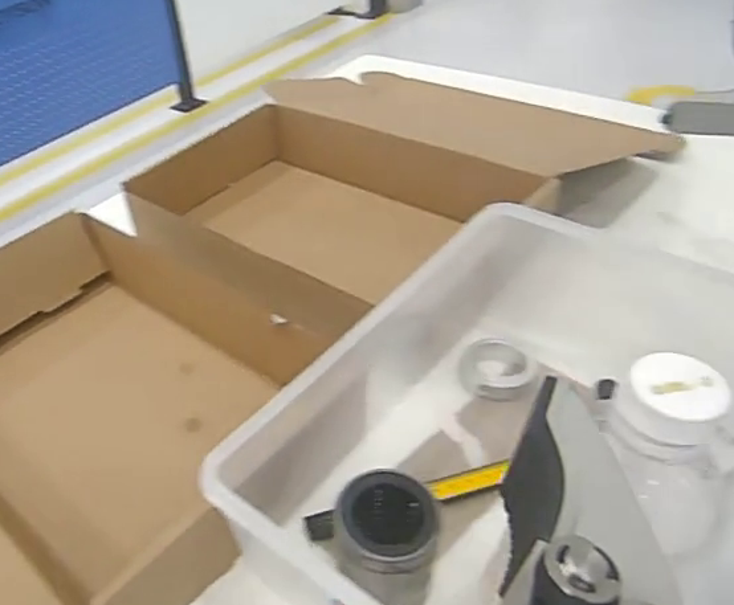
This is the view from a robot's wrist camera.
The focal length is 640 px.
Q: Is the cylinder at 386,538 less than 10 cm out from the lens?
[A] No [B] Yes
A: [A] No
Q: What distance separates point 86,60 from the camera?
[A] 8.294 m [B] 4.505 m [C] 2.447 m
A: [C] 2.447 m
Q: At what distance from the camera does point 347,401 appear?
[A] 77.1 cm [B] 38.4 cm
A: [B] 38.4 cm
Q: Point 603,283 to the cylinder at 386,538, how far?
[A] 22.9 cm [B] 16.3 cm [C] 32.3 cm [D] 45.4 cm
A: [A] 22.9 cm
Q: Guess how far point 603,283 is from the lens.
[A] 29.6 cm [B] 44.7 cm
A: [B] 44.7 cm
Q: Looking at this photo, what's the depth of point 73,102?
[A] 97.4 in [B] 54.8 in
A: [A] 97.4 in
